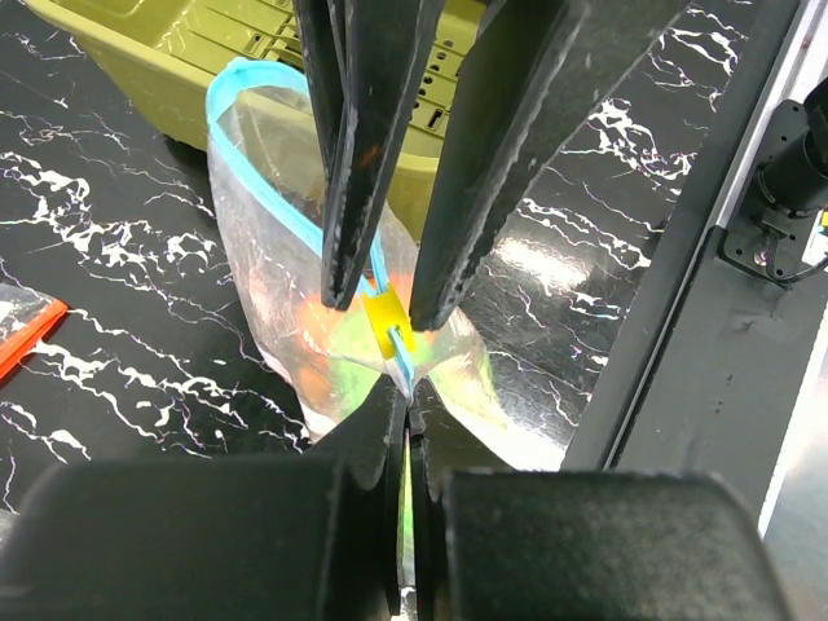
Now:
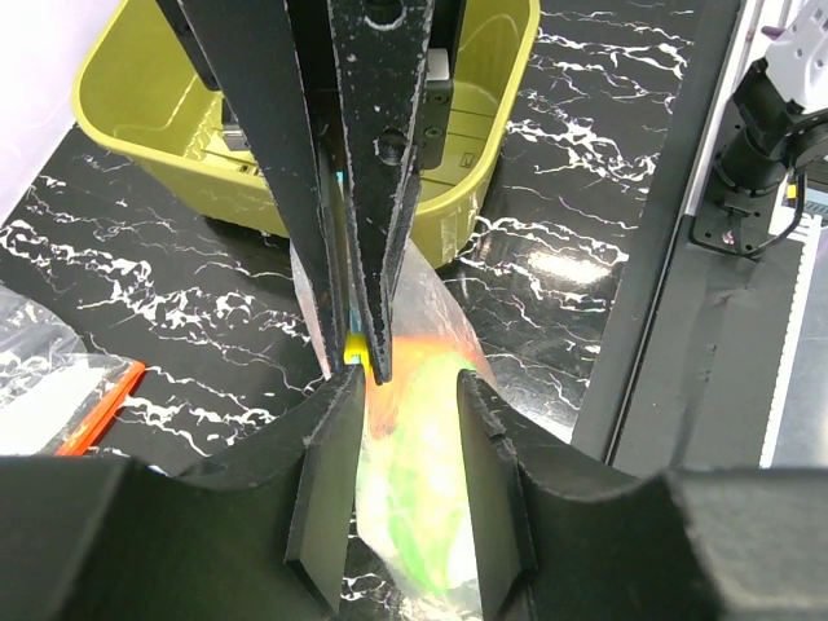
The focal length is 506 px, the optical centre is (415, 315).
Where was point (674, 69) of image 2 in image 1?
[724, 63]
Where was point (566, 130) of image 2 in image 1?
[600, 109]
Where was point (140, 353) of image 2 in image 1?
[63, 291]
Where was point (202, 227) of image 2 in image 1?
[161, 149]
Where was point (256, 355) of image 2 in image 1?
[210, 313]
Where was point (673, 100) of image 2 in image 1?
[718, 97]
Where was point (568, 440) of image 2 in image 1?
[558, 458]
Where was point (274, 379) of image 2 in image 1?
[228, 345]
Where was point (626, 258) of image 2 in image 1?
[648, 263]
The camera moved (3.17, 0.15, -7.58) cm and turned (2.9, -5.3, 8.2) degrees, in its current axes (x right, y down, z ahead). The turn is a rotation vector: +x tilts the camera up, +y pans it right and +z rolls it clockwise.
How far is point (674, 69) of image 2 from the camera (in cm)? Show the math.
In image 1: (724, 63)
Lens distortion: small
Without the rotation = (724, 63) rotated by (-2.9, 5.3, -8.2) degrees = (743, 35)
Disparity in x = 743 - 674 = 69 px
Pixels from centre = 743 - 415 = 328 px
Depth = (focal length * move right - pixels from centre * move ahead) / disparity = (506 * 3.17 - 328 * (-7.58)) / 69 = (1604.02 - (-2486.24)) / 69 = 4090.26 / 69 = 59.3 cm
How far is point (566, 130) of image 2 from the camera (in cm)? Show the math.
In image 1: (600, 109)
Lens distortion: small
Without the rotation = (600, 109) rotated by (-2.9, 5.3, -8.2) degrees = (620, 104)
Disparity in x = 620 - 566 = 54 px
Pixels from centre = 620 - 415 = 205 px
Depth = (focal length * move right - pixels from centre * move ahead) / disparity = (506 * 3.17 - 205 * (-7.58)) / 54 = (1604.02 - (-1553.9)) / 54 = 3157.92 / 54 = 58.5 cm
